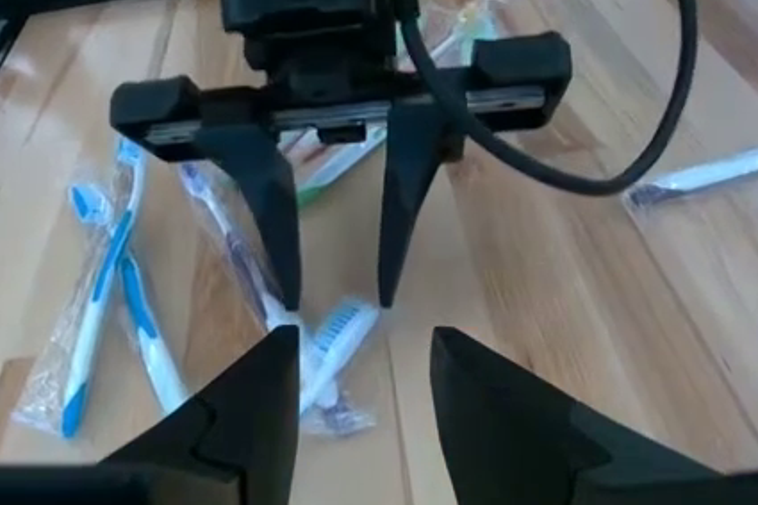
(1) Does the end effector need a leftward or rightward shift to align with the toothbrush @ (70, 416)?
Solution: left
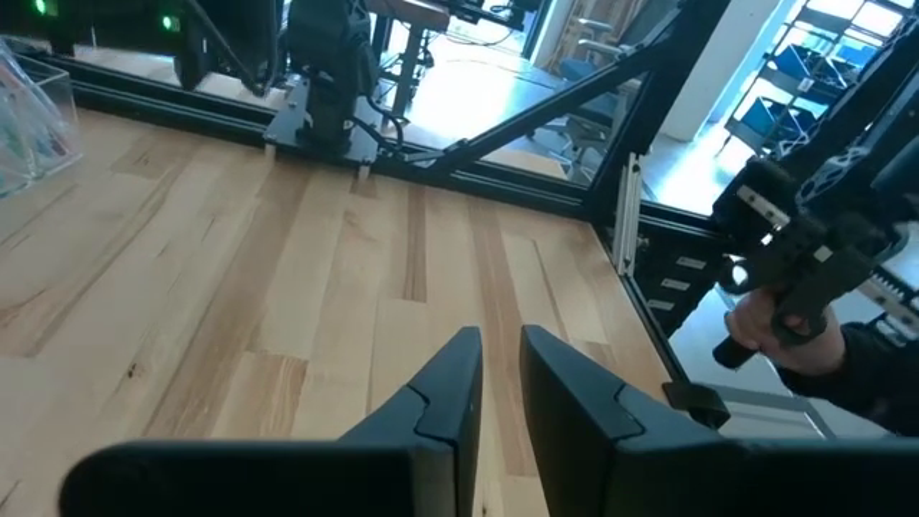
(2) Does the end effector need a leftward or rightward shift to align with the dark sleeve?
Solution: right
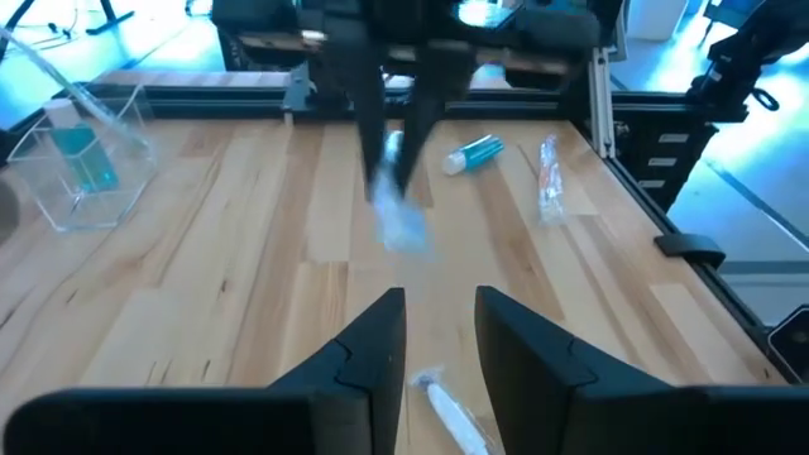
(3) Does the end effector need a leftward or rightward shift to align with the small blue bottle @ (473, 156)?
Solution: right
